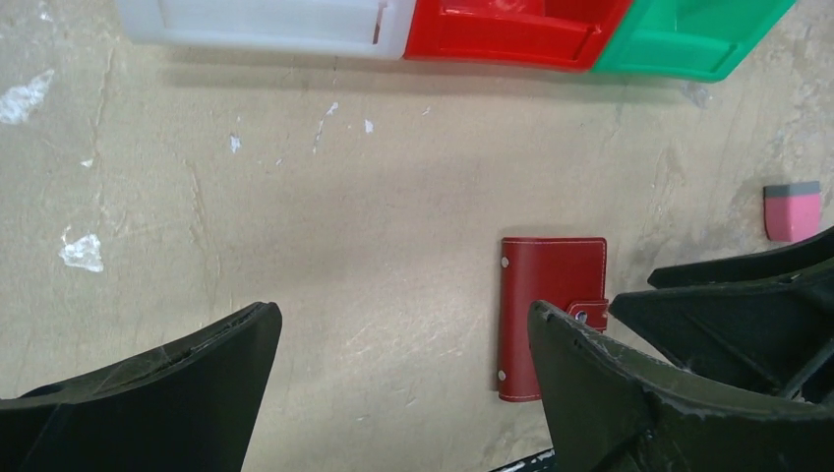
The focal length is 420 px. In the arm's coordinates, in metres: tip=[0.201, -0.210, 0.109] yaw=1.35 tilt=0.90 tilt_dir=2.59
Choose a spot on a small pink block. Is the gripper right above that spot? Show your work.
Small pink block: at (792, 201)
Where the gripper would land: (343, 284)
Offset right in the image ≈ 0.375 m
Offset up in the image ≈ 0.061 m
Image right, in the arm's axes = (cos(yaw), sin(yaw)) = (cos(1.35), sin(1.35)) = (0.219, 0.976)
Image up, in the arm's axes = (-sin(yaw), cos(yaw)) = (-0.976, 0.219)
Move = offset right * image right + offset up * image up = 0.375 * (0.219, 0.976) + 0.061 * (-0.976, 0.219) = (0.023, 0.379) m
New position = tip + move = (0.201, -0.210) + (0.023, 0.379) = (0.224, 0.169) m
Distance to move = sqrt(0.023^2 + 0.379^2) = 0.380 m
Lined up (within 0.02 m)? 0.380 >= 0.02, so no
